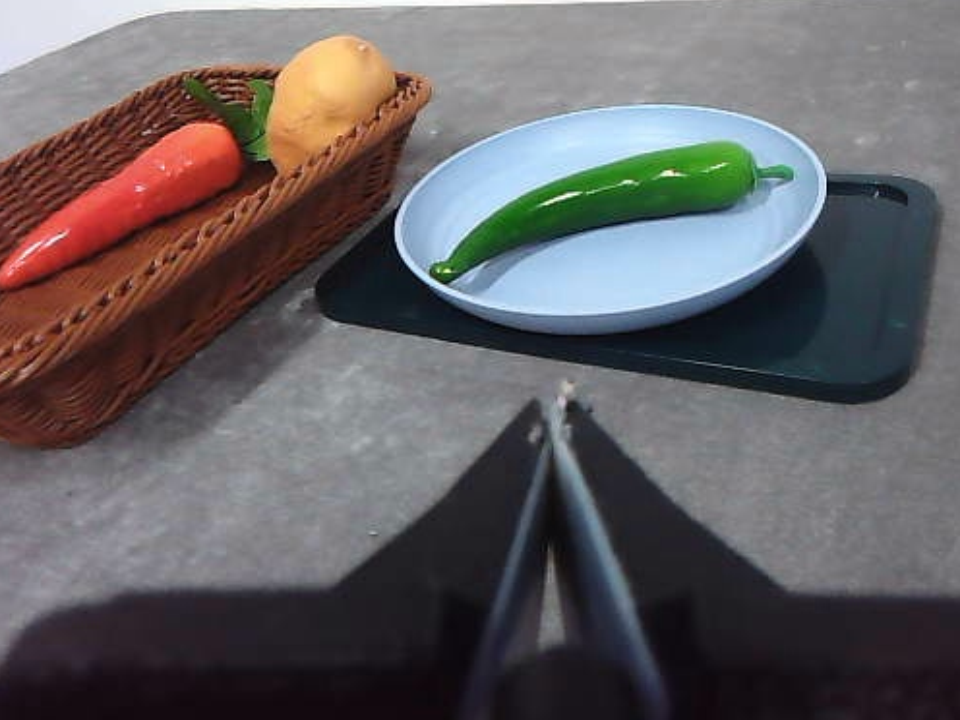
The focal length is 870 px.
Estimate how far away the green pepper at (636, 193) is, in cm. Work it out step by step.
True size ≈ 14.0 cm
Edges: (461, 240), (753, 162)
Size in the image = sqrt((753 - 461)^2 + (240 - 162)^2) = 302 px
Distance from the camera = focal length * true size / size in the image = 870 * 14.0 / 302 = 40.3 cm
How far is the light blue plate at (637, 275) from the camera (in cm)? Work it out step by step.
True size ≈ 18.7 cm
Edges: (395, 241), (823, 198)
Size in the image = sqrt((823 - 395)^2 + (241 - 198)^2) = 430 px
Distance from the camera = focal length * true size / size in the image = 870 * 18.7 / 430 = 37.8 cm
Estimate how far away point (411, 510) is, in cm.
29.4
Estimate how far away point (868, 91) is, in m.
0.53
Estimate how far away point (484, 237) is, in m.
0.39
